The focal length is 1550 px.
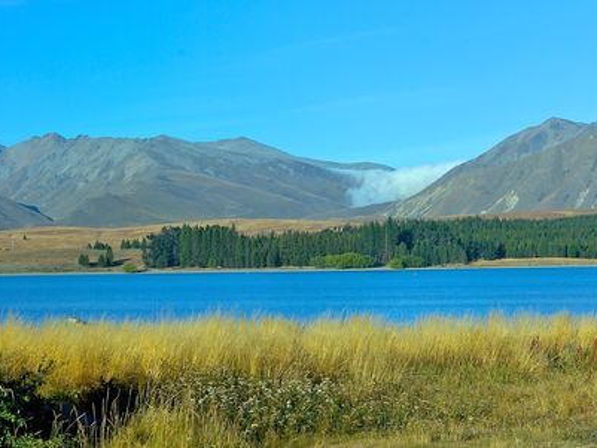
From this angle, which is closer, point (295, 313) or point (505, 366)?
point (505, 366)

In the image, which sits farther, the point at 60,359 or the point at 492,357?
the point at 492,357

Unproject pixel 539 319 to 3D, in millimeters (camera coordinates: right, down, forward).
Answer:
(4023, 1598, 26311)

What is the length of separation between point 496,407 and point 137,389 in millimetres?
3511

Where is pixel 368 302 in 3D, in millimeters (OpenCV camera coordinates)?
(3119, 3552, 70053)

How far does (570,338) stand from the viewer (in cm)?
2287

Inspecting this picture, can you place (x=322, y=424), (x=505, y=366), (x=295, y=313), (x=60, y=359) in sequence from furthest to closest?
1. (x=295, y=313)
2. (x=505, y=366)
3. (x=60, y=359)
4. (x=322, y=424)

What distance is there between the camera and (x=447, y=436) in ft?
41.0

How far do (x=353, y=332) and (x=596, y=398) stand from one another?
534 centimetres

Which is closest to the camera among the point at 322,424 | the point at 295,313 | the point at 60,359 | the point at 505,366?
the point at 322,424

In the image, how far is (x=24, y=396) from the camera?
11.6 metres

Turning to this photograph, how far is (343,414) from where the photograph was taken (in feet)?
44.4

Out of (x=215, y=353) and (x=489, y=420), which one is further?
(x=215, y=353)

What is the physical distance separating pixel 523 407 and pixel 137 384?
3.79m

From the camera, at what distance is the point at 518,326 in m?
23.9

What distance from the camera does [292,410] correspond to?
1349cm

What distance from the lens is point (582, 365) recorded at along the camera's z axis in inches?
757

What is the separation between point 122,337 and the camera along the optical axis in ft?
59.8

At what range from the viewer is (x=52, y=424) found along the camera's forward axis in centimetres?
1186

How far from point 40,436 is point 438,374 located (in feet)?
24.4

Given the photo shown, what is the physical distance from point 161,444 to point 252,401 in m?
2.11

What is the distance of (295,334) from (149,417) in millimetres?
7991

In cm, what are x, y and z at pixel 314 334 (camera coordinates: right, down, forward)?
(21, 143, 2010)
